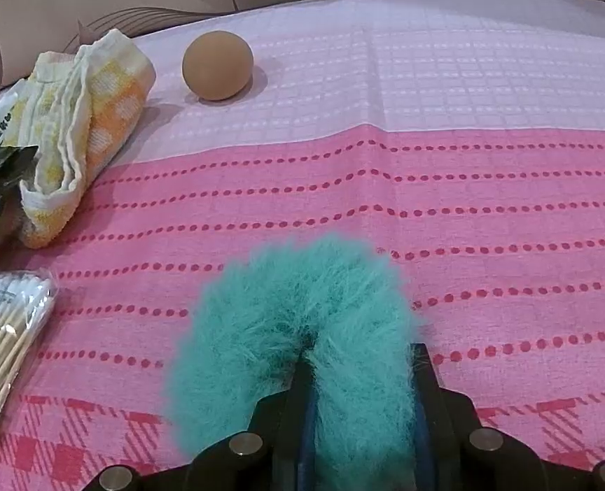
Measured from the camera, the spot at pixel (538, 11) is 276 mm away.
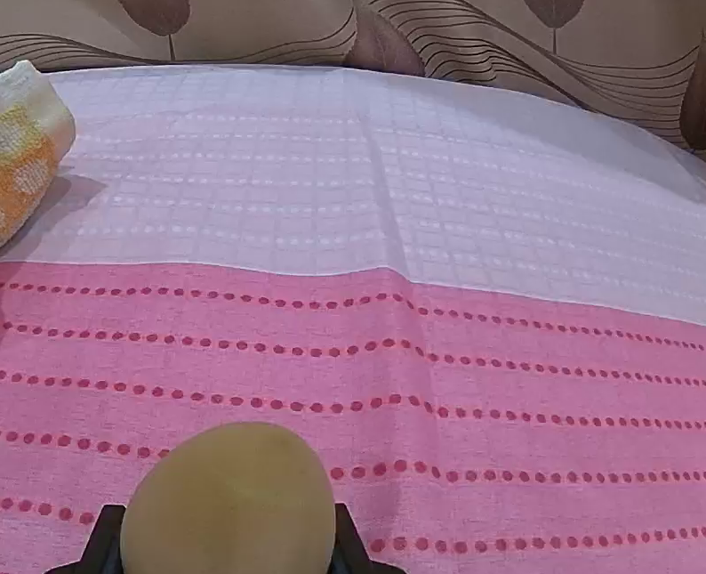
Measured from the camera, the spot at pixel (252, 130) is 266 mm away.
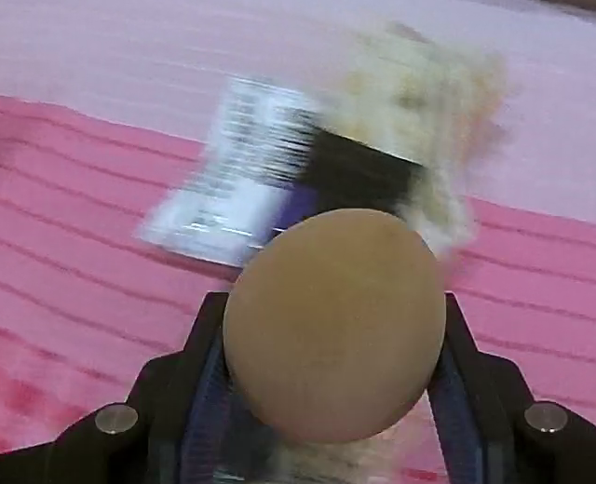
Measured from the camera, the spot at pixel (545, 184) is 267 mm away.
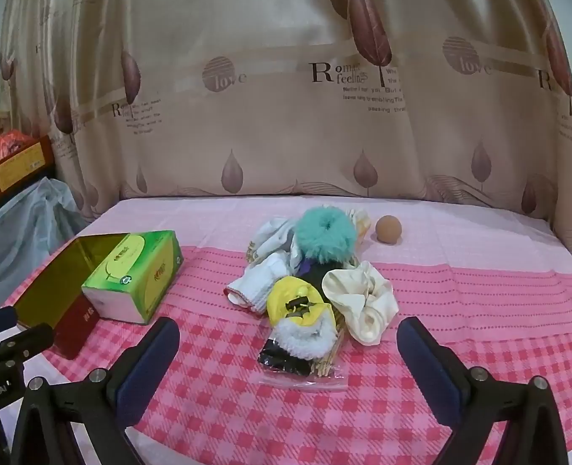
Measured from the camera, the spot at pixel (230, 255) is 399 mm away.
